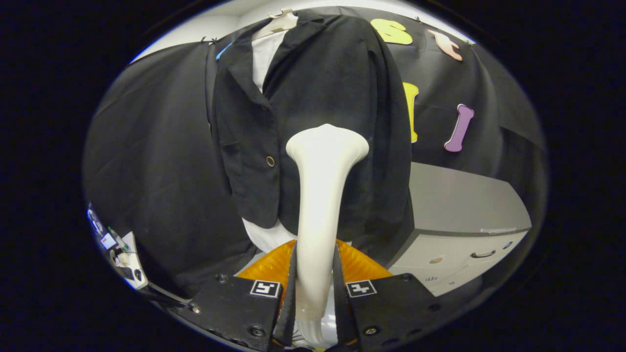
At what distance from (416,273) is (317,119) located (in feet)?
1.557

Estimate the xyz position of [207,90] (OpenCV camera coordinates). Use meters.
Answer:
(-0.701, -0.641, 0.649)

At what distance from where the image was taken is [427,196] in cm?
26.7

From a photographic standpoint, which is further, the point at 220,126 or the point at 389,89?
the point at 220,126

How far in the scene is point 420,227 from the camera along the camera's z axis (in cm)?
20.2

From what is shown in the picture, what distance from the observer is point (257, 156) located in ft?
0.943

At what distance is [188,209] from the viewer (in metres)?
0.724

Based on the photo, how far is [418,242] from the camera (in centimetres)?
21.9

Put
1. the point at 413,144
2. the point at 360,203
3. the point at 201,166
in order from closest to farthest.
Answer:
the point at 360,203, the point at 413,144, the point at 201,166

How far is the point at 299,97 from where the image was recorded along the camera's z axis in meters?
0.227

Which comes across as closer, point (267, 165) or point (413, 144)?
point (267, 165)

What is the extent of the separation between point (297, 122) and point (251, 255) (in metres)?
1.436

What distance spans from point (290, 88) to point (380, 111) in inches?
6.29

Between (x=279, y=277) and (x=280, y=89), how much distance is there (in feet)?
0.963

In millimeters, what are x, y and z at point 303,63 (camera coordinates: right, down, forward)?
(-24, -224, 196)

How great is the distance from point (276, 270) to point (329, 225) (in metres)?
0.059

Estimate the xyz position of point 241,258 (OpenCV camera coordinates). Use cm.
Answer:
(-67.7, 82.2, 110.0)

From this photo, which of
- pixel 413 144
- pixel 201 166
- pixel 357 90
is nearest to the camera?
pixel 357 90

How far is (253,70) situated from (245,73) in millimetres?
21

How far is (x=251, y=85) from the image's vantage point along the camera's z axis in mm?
224

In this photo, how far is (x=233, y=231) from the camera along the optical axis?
108.1 centimetres

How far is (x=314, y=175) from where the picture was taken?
0.456 feet

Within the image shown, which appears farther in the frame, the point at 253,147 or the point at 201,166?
the point at 201,166
